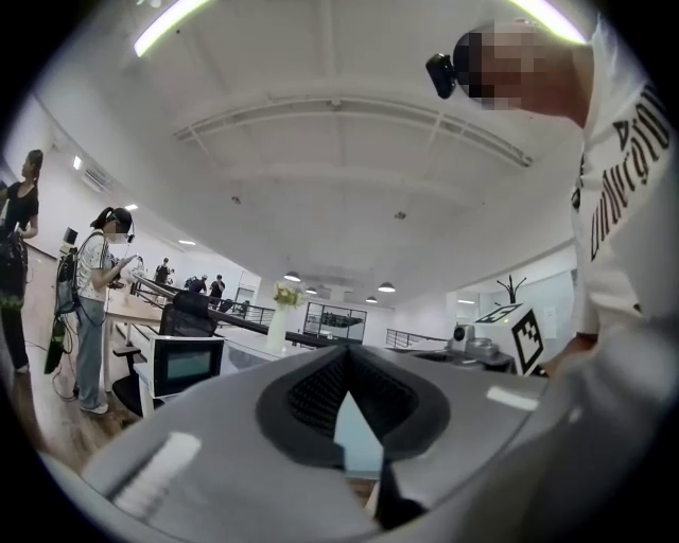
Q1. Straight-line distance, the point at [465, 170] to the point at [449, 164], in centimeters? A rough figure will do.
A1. 31

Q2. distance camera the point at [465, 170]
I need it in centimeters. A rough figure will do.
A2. 199

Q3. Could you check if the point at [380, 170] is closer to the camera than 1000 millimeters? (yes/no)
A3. no

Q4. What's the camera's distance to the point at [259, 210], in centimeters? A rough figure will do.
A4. 370

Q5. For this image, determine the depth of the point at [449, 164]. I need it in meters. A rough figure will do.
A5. 2.01

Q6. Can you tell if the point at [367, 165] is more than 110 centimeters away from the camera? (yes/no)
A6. yes

